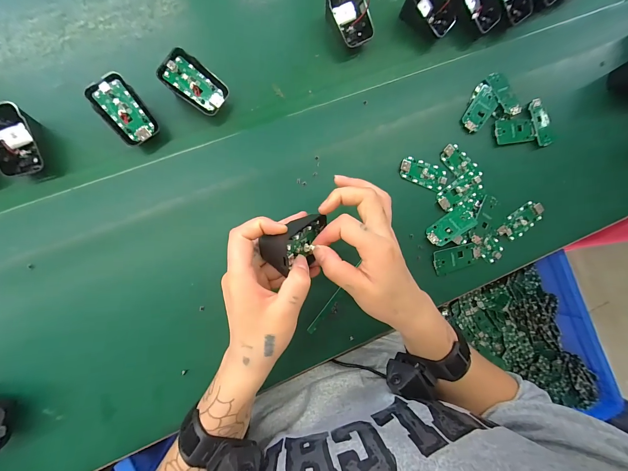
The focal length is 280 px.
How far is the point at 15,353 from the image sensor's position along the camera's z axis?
0.979 ft

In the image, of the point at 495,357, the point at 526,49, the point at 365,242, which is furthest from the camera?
the point at 495,357

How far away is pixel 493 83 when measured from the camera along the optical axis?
0.374 metres

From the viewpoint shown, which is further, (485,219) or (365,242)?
(485,219)

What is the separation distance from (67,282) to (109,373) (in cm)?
11.0

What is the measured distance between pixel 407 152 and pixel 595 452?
32.1 cm

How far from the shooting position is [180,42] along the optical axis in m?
0.345

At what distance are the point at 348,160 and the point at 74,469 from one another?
0.463 metres

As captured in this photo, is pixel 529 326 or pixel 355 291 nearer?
pixel 355 291

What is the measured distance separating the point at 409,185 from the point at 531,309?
2.105ft

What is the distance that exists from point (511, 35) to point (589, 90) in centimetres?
14.9

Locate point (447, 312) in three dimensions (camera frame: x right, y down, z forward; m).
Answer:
(0.325, 0.187, 0.676)

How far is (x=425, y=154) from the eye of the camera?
0.363 metres

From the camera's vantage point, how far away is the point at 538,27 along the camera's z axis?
0.404 m

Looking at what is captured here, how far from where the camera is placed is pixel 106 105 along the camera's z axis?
0.298 m

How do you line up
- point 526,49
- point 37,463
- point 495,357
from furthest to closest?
point 495,357, point 526,49, point 37,463

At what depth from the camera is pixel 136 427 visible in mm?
309

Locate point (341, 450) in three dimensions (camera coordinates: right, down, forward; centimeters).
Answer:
(2.3, 17.9, 23.1)

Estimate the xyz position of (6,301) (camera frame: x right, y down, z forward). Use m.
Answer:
(-0.330, 0.071, 0.298)

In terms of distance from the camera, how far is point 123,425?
1.007 feet

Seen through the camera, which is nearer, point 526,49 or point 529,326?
point 526,49

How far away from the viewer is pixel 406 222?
36.3 cm

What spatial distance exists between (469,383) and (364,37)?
0.454 metres
